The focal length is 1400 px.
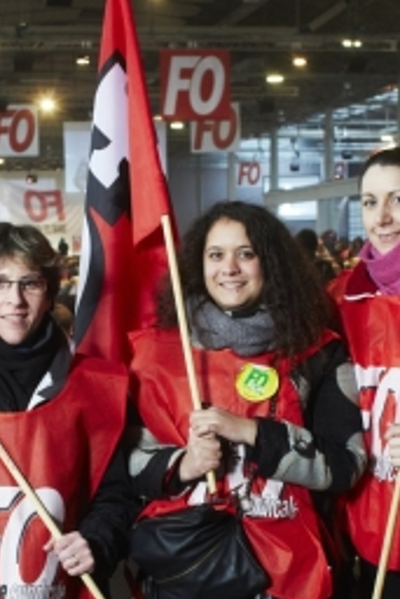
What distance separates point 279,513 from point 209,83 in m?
14.9

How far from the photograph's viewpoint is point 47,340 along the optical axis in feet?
9.62

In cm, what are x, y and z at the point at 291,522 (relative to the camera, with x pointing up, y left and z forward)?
(-46, -19, 287)

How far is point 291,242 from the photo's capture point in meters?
2.99

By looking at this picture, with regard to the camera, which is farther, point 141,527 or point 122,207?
point 122,207

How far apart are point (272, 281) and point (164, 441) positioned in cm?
40

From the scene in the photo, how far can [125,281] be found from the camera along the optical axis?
344 centimetres

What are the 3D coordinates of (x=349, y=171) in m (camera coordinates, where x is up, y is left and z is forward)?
(3.05, -3.60, 34.12)

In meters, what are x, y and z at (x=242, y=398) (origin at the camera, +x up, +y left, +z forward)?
(-0.20, -0.09, 2.88)

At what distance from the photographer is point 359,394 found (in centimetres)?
297

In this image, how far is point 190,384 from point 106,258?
0.71 metres

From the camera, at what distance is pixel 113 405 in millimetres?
2924

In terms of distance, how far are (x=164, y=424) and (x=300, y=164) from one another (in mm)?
38918

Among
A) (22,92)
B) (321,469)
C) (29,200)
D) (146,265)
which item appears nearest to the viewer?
(321,469)

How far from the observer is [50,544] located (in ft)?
9.18

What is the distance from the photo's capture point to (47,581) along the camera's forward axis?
2.81m

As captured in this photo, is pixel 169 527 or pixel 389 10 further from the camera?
pixel 389 10

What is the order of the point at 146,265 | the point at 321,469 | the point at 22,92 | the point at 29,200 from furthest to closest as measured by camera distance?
the point at 22,92 > the point at 29,200 > the point at 146,265 > the point at 321,469

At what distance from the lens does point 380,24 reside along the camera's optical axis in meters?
23.7

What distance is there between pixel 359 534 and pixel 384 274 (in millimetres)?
553

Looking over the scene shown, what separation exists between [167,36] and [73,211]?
3.23 m

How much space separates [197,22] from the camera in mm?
25392

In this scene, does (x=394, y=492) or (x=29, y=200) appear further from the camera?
(x=29, y=200)
